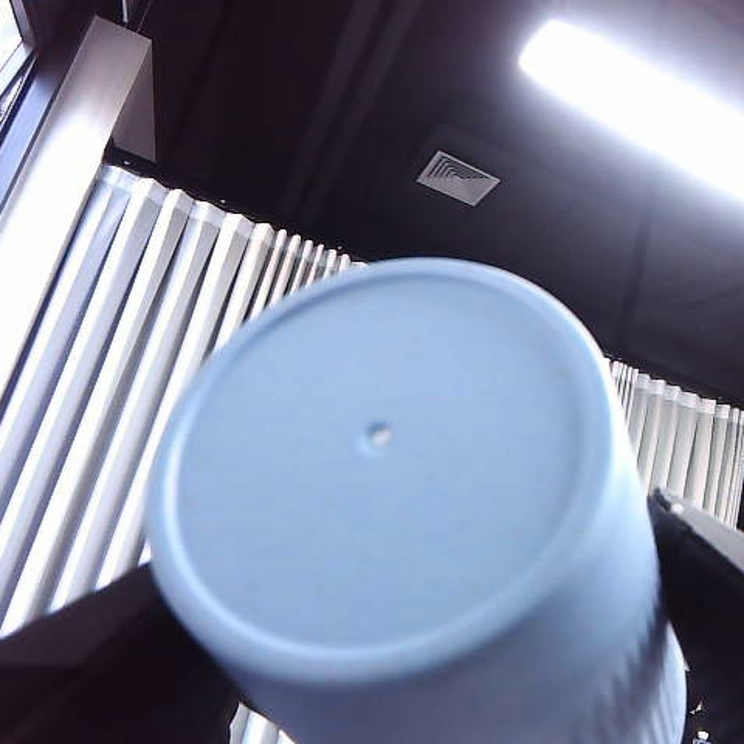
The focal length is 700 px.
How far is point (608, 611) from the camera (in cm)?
8.4
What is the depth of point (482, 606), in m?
0.075
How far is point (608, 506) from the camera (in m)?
0.081
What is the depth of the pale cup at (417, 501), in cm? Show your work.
Physical span ≈ 6.4 cm
Edge pixels: (148, 501), (645, 501)
Span in the image = 645 − 148 = 497 px
Distance = focal length × physical span ÷ span in the image = 700 × 6.4 ÷ 497 = 9.0 cm
